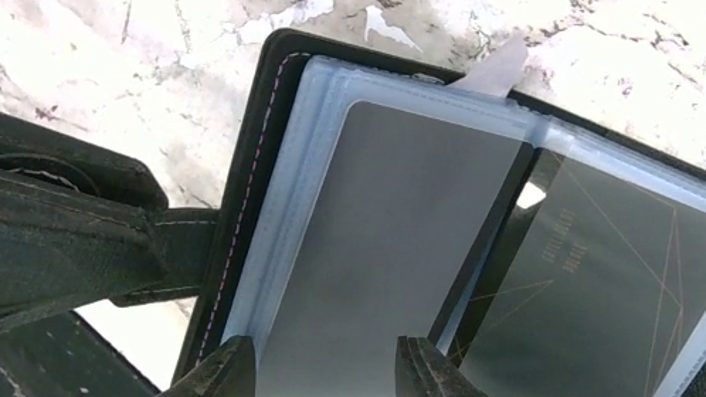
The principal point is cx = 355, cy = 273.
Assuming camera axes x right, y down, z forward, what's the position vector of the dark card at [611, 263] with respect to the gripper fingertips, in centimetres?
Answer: (7.2, -2.1, 0.5)
